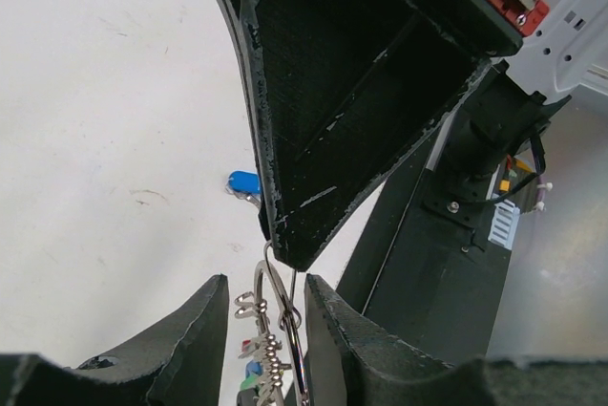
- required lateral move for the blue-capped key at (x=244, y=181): left
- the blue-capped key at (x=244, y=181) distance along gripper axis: 0.27 m
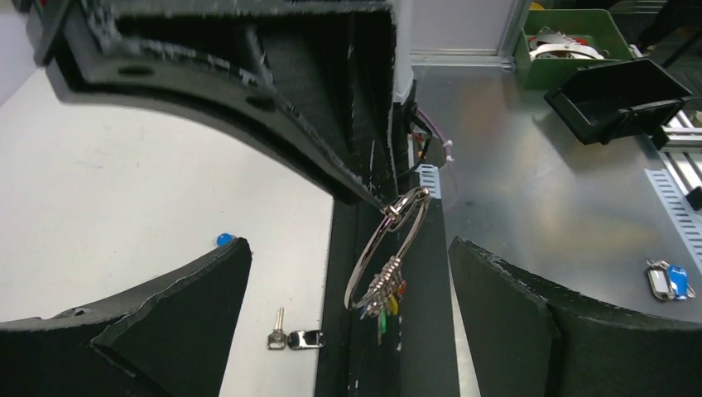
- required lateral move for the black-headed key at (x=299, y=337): left
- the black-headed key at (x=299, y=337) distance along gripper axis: 0.07 m
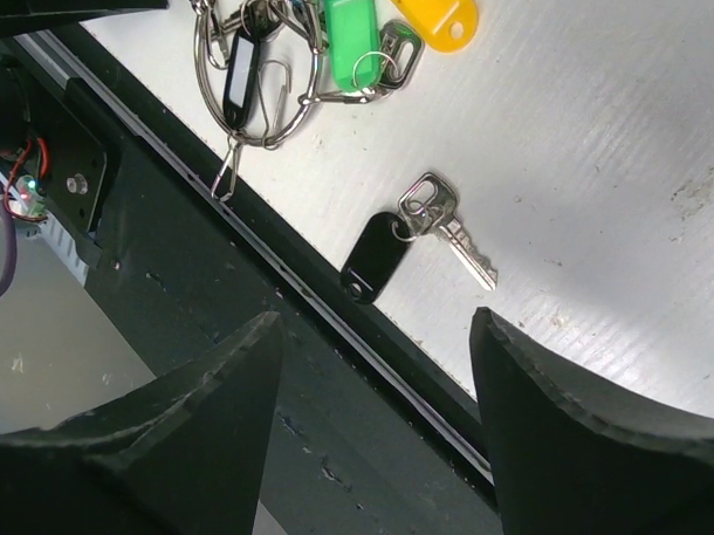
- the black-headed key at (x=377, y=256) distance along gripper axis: 0.06 m
